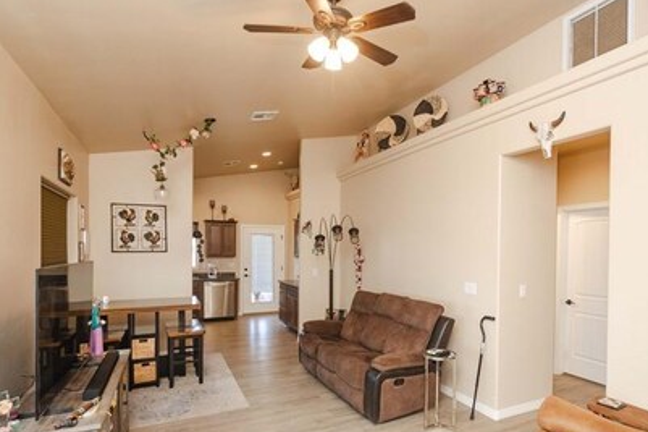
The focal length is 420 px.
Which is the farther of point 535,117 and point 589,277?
point 589,277

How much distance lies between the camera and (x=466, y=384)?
12.5ft

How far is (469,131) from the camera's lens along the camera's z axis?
3912mm

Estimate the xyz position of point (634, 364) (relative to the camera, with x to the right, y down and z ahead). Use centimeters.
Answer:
(195, 93, 232)

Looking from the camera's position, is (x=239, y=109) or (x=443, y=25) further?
(x=239, y=109)

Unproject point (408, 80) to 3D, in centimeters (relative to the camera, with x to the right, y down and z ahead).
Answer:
(94, -144, 455)

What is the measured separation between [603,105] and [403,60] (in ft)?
6.23

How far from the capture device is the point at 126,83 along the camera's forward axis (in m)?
3.99

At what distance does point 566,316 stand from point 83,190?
6.24 m

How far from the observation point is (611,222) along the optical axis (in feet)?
8.39

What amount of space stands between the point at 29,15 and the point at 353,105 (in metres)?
3.31

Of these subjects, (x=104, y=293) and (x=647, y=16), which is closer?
(x=647, y=16)

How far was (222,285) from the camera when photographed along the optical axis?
352 inches

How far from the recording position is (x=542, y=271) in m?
3.66

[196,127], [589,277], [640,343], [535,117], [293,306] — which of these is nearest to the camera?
[640,343]

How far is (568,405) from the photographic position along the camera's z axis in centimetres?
205

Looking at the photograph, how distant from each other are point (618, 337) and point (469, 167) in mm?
1974

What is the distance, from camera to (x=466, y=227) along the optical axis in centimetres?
391

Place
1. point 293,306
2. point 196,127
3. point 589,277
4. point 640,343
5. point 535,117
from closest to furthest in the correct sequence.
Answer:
point 640,343 < point 535,117 < point 589,277 < point 196,127 < point 293,306

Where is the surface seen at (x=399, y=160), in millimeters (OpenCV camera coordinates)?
(969, -658, 5133)

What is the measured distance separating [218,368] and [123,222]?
2.53 metres

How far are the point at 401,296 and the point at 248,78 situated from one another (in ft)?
8.85

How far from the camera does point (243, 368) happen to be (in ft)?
17.4
